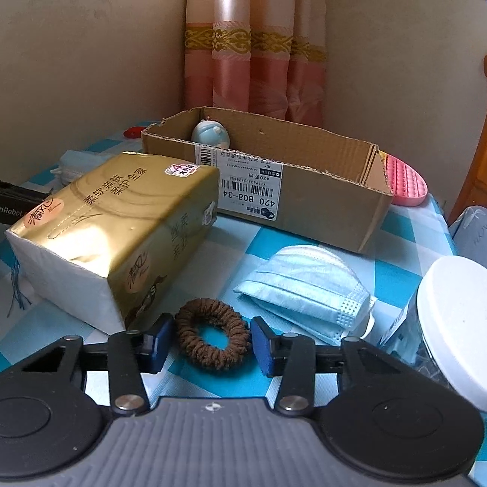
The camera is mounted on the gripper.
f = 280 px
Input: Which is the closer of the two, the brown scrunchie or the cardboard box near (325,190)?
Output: The brown scrunchie
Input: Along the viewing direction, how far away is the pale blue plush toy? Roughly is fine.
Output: Approx. 30 cm
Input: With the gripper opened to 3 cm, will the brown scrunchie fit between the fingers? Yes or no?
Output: No
